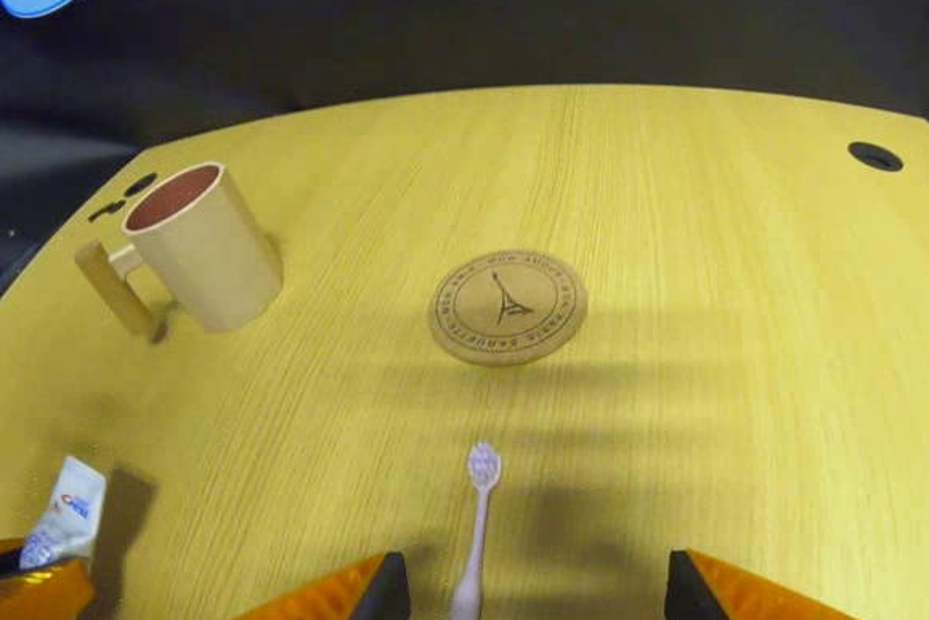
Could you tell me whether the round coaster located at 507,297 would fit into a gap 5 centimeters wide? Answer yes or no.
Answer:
no
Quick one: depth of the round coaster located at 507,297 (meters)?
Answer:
0.304 meters
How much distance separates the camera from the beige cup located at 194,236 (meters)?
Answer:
0.260 meters
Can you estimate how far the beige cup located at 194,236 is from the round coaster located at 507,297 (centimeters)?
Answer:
19.6 centimeters
